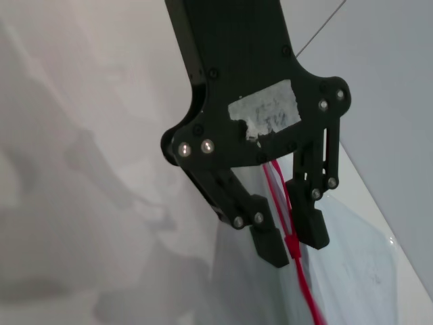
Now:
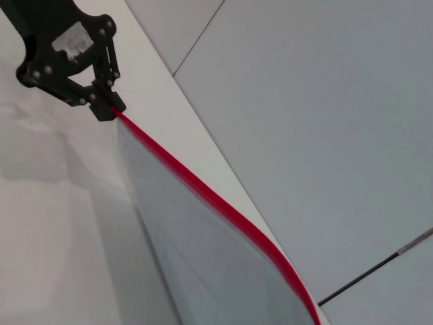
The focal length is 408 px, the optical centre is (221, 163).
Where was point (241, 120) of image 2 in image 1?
[373, 113]
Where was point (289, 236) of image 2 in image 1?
[423, 253]
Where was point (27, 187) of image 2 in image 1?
[153, 170]
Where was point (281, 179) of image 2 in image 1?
[419, 185]
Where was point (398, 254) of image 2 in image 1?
out of view
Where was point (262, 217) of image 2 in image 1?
[389, 226]
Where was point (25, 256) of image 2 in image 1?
[150, 245]
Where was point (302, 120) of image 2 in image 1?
out of view
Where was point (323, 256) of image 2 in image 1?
out of view
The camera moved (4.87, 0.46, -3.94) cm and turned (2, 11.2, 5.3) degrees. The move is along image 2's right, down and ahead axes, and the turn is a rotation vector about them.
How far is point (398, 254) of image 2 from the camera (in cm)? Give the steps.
In image 1: out of view, so can't triangulate
Depth ≈ 41.9 cm
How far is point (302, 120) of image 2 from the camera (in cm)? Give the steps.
In image 1: out of view, so can't triangulate
Depth ≈ 49.2 cm
